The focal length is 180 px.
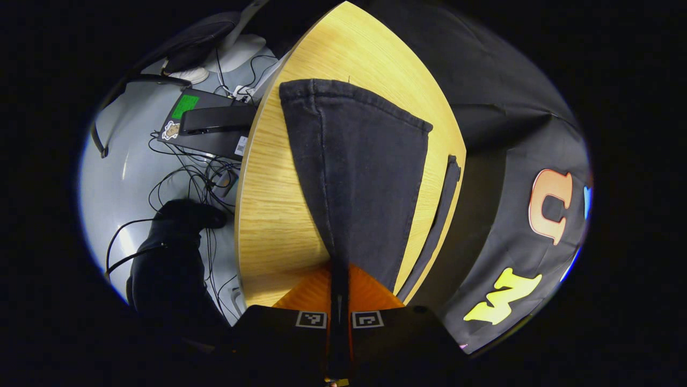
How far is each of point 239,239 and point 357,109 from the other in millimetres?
116

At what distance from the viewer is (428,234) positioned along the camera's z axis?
1.094 feet

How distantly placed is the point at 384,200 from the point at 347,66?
0.133 meters

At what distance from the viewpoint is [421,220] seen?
10.54 inches

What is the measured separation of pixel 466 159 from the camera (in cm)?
57.7

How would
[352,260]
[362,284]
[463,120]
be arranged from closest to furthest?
1. [362,284]
2. [352,260]
3. [463,120]

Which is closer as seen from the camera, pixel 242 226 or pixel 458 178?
pixel 242 226

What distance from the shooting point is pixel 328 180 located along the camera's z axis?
9.9 cm

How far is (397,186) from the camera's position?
16.0cm

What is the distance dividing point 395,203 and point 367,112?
0.101m

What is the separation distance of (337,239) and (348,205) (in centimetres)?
3.0

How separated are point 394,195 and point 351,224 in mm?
60

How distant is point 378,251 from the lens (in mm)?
167

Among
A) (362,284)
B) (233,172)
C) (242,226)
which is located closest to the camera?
(242,226)

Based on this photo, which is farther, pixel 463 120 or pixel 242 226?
pixel 463 120

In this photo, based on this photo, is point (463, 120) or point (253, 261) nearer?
point (253, 261)

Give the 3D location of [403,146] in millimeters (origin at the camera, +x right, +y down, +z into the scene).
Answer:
(60, -55, 153)

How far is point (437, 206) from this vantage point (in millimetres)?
329

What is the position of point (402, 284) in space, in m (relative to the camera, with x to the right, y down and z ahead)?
(0.139, 0.232, 0.332)

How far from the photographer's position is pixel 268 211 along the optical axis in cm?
8.6

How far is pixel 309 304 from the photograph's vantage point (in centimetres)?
7.6

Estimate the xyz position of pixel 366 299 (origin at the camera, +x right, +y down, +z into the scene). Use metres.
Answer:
(0.015, 0.069, 0.083)

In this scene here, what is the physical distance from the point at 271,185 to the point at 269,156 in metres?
0.017
